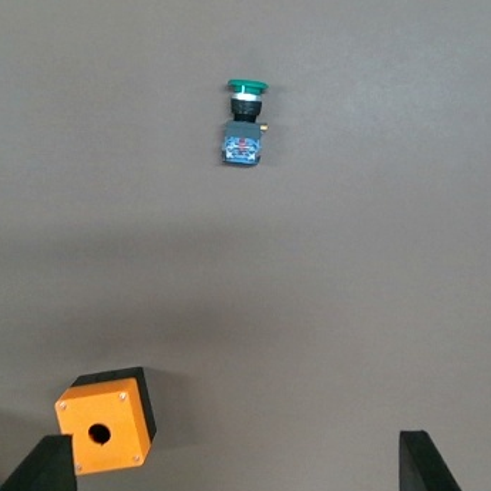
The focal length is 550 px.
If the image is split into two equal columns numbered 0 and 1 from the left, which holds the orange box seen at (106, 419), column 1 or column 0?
Column 0
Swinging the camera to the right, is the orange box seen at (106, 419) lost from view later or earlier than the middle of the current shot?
Earlier
